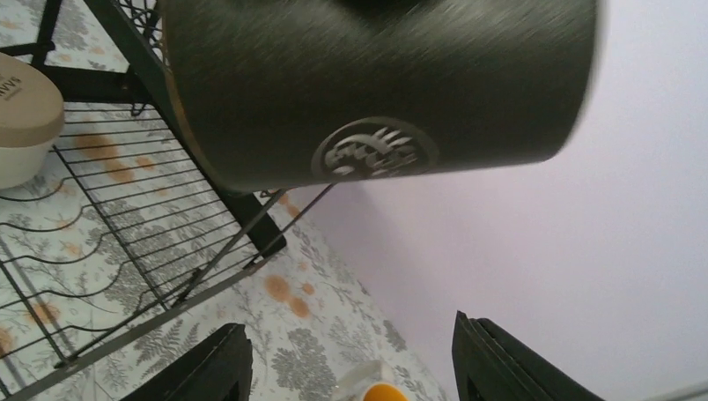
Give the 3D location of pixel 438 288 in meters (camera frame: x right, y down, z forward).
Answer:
(0.130, 0.136, 0.580)

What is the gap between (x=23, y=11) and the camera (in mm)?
499

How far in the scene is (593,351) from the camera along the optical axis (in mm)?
496

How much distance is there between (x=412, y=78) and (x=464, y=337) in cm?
6.4

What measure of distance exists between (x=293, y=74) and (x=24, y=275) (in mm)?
364

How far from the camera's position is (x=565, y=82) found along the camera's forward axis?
0.318ft

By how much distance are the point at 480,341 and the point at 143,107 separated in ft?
1.841

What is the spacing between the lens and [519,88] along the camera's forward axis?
0.097 meters

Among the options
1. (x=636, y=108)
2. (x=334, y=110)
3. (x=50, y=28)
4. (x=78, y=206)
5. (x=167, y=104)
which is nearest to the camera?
(x=334, y=110)

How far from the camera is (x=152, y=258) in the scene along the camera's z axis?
0.412m

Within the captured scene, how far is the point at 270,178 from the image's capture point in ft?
0.408

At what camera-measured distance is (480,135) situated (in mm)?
107

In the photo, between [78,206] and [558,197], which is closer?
[78,206]

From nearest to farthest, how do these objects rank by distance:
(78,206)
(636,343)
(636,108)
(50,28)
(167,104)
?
(167,104) → (50,28) → (78,206) → (636,108) → (636,343)

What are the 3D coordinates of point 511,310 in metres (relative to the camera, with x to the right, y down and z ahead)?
(0.225, 0.157, 0.535)

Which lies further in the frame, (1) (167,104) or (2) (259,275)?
(2) (259,275)

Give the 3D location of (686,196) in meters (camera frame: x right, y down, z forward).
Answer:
(0.371, -0.005, 0.418)

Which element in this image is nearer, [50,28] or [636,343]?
[50,28]

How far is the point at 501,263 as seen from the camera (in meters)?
0.526

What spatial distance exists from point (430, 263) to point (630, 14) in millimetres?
386

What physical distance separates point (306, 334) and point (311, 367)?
0.141 feet

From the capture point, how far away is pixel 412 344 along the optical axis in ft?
2.044

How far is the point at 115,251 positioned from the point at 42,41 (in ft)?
0.680
